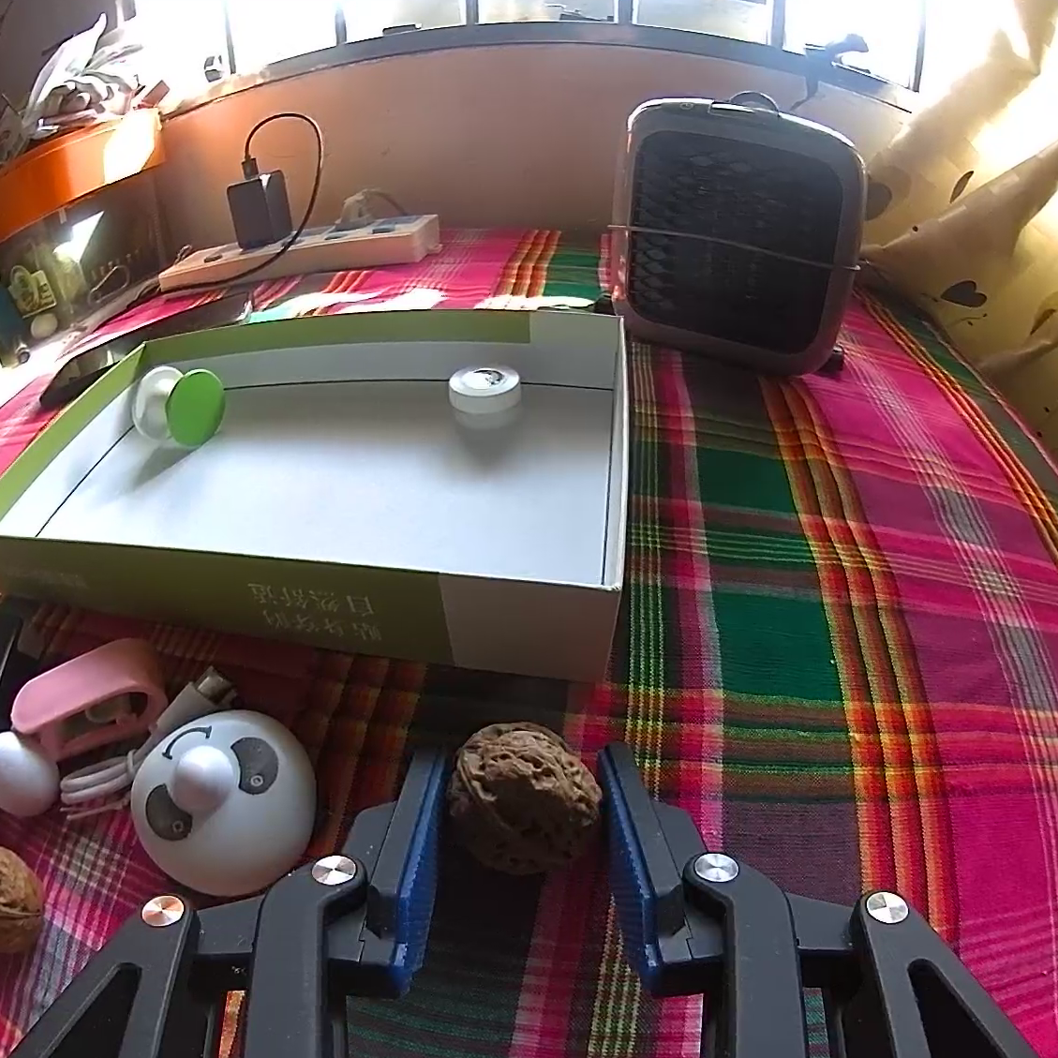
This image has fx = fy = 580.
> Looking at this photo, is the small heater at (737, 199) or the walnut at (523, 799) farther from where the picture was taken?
small heater
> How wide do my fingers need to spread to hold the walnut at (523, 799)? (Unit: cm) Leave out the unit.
3.1
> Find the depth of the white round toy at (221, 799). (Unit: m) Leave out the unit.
0.104
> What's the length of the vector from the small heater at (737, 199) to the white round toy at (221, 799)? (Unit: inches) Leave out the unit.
11.1
